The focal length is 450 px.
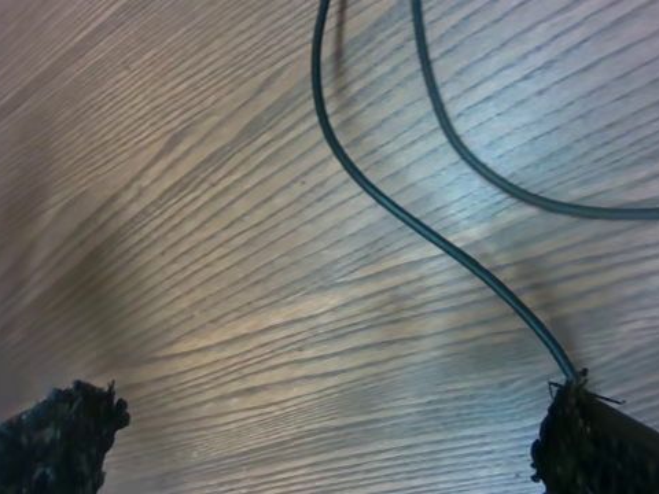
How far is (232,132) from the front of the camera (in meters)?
0.257

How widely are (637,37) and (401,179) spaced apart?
0.114 meters

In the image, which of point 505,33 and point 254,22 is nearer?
point 505,33

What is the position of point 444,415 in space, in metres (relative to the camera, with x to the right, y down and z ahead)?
(0.056, 0.083, 0.219)

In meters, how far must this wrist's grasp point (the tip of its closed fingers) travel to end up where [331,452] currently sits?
0.166

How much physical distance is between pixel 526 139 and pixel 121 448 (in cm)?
30.9

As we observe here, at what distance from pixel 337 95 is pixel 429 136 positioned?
54 mm

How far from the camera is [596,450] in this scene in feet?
0.257

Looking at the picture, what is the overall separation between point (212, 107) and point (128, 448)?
8.96 inches

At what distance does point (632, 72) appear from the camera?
0.184 meters

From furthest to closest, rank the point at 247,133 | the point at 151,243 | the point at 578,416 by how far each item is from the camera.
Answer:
the point at 151,243
the point at 247,133
the point at 578,416

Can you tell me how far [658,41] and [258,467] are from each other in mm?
288

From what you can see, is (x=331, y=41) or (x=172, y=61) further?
(x=172, y=61)

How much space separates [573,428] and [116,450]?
0.305m

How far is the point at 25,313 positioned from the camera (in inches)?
12.94

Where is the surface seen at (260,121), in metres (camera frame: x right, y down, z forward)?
(-0.039, -0.071, 0.250)

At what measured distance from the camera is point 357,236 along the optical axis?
232 mm

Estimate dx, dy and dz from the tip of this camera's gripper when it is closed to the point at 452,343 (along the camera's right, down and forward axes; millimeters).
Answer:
(59, 13, 121)

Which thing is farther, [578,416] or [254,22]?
[254,22]

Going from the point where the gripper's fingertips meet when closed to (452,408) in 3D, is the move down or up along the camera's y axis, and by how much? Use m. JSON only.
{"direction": "down", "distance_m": 0.044}

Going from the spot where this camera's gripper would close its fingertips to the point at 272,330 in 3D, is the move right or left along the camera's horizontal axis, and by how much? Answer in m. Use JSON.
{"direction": "left", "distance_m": 0.033}

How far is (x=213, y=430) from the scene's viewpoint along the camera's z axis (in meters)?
0.270

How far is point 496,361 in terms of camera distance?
0.209 m

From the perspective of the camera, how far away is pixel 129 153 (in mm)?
286

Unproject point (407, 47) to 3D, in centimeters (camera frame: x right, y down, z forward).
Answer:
(3.8, -9.8, 21.8)

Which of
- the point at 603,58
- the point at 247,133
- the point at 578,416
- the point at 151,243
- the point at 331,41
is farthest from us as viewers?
the point at 151,243

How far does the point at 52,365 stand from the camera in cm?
32.0
